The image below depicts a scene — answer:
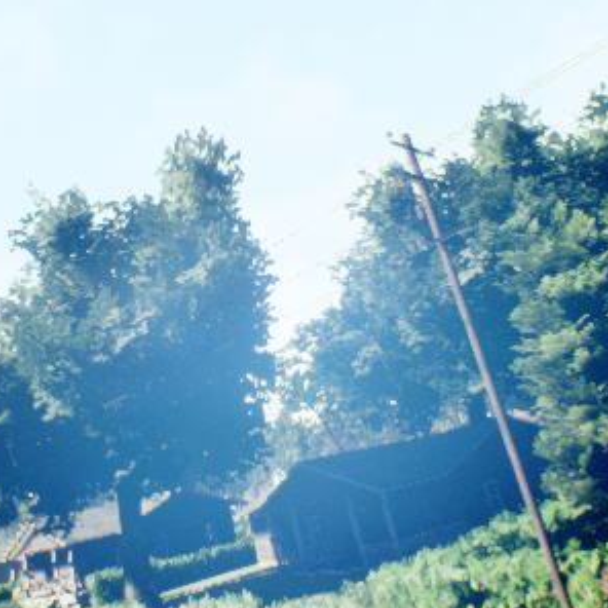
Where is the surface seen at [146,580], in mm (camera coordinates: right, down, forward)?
(-8483, 14636, 34470)

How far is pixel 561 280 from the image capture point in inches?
1039

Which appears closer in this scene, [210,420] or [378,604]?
[378,604]

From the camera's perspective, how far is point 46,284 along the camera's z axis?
34015 millimetres

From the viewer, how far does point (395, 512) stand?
1506 inches

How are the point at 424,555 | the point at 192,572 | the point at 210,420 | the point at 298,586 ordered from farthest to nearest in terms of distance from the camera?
the point at 192,572
the point at 298,586
the point at 210,420
the point at 424,555

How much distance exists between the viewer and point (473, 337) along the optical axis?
1550 centimetres

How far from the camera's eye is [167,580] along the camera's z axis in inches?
1821

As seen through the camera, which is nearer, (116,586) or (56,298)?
(56,298)

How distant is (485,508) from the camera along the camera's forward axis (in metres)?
35.7

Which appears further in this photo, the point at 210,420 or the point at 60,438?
the point at 60,438

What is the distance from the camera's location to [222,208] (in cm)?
3382

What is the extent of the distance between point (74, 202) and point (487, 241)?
25758 mm

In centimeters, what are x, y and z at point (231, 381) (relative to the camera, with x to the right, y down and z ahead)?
(-378, 383, 3246)

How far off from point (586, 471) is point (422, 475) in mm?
9860

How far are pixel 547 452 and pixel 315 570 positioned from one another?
17.1 metres

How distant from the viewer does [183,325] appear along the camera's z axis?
3114 centimetres

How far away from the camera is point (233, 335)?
1232 inches

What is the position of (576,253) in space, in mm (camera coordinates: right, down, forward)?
(11639, -2204, 30104)

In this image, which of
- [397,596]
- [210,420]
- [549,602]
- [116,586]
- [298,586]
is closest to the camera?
[549,602]

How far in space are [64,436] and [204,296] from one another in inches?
395

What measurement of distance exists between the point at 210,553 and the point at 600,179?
48433mm

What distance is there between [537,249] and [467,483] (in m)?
13.9
